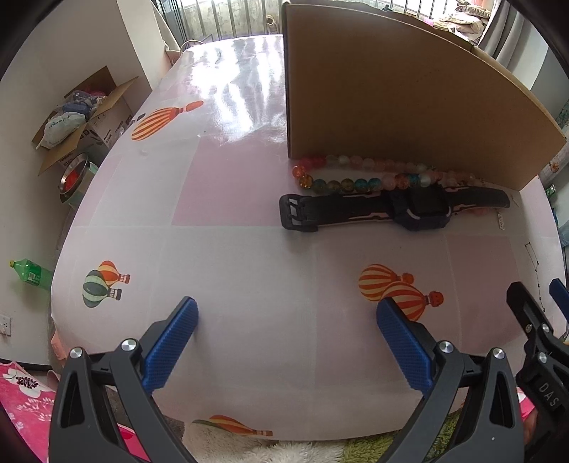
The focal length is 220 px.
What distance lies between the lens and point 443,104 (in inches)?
3.27

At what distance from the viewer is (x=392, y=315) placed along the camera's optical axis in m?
0.089

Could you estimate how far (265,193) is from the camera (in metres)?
0.137

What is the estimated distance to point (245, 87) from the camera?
0.194 meters

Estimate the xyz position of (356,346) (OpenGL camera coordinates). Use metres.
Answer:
(0.038, -0.055, -0.101)

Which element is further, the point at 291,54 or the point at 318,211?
the point at 318,211

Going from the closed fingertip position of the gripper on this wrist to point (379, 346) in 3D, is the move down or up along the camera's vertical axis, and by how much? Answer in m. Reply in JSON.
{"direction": "down", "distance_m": 0.022}

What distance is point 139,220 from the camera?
0.438 feet

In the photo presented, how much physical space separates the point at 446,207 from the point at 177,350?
17.1 centimetres

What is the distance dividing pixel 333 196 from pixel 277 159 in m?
0.052

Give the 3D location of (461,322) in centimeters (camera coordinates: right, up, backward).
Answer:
(11.4, -5.2, -10.0)

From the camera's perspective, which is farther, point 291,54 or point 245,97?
point 245,97

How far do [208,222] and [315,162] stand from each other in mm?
79

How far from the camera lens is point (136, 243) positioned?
0.127 metres

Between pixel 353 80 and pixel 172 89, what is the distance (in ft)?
0.836

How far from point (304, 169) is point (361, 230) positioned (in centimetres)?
5.3

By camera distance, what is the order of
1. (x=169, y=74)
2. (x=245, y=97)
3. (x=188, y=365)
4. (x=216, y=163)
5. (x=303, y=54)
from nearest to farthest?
(x=303, y=54) → (x=188, y=365) → (x=216, y=163) → (x=245, y=97) → (x=169, y=74)

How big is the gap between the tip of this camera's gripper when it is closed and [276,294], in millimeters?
20

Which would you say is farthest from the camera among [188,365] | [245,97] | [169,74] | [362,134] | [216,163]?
[169,74]

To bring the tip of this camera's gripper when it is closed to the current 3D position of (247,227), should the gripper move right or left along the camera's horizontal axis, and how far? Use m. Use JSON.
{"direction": "left", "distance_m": 0.022}

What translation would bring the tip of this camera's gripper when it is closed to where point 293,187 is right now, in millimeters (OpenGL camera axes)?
(6, 69, -8)

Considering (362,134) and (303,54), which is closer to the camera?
(303,54)

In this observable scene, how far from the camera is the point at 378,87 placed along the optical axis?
8.5 centimetres

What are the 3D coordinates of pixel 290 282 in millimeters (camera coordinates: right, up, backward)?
(3, -22, -115)

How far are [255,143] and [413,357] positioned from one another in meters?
0.166

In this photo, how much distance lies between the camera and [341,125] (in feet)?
0.375

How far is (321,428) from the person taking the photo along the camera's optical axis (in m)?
0.083
